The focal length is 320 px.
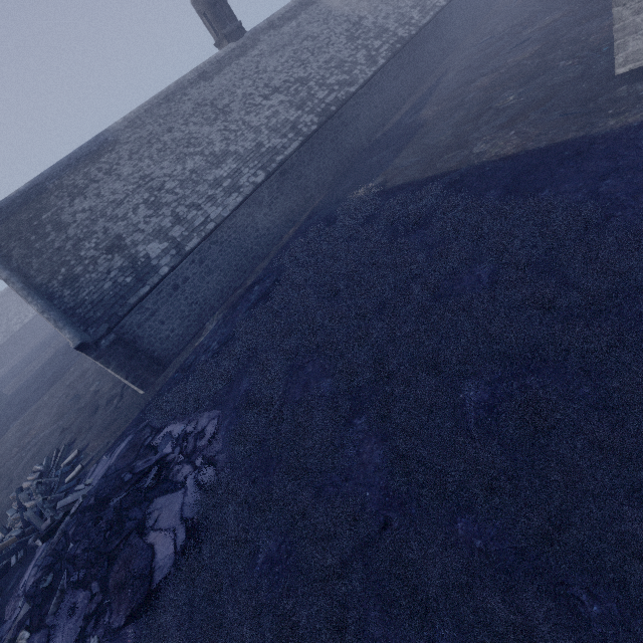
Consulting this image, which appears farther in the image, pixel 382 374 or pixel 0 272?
pixel 0 272

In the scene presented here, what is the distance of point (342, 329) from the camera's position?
8.76m

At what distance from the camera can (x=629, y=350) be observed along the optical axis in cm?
481

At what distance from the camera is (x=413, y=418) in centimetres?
576

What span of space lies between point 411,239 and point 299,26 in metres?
22.1

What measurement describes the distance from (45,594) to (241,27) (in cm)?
2950

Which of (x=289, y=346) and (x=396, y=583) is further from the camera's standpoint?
(x=289, y=346)

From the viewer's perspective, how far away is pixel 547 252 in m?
6.94

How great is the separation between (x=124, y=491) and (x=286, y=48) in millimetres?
26223

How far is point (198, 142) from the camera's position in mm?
17359

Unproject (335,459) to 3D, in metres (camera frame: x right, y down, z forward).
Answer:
(0.26, 2.67, 6.20)

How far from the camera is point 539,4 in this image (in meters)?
20.5

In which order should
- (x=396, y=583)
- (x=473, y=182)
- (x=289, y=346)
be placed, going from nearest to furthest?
1. (x=396, y=583)
2. (x=289, y=346)
3. (x=473, y=182)

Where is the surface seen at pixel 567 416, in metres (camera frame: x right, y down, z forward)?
(3.43, 1.33, 4.49)

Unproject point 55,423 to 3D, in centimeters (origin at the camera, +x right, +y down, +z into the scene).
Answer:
(-1508, 579, 1825)

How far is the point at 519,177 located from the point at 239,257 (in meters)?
12.2

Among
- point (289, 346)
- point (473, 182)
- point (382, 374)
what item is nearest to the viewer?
point (382, 374)

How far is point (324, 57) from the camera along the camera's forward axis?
20.9 metres

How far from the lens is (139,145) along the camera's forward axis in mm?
17219

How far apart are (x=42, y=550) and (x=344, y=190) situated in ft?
61.5

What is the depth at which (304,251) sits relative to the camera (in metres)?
13.6

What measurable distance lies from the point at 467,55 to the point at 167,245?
23.5 meters

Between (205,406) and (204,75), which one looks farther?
(204,75)
